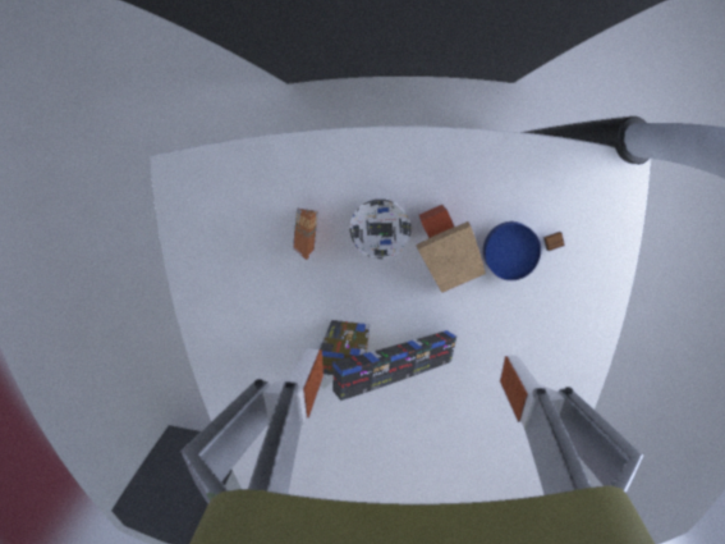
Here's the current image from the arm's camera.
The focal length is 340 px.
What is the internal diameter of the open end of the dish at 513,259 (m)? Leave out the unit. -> 0.10
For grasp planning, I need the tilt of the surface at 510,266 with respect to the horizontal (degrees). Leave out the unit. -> 0
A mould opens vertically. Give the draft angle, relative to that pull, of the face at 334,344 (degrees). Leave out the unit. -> 0
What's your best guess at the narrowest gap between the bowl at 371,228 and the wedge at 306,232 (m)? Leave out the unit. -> 0.06
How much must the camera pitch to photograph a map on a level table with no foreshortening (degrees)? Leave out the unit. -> 20
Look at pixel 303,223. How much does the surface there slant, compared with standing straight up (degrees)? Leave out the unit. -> 40
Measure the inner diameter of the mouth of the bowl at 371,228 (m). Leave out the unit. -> 0.09
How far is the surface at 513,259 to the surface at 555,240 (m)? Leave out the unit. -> 0.08
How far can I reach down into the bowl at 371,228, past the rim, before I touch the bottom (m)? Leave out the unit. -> 0.02
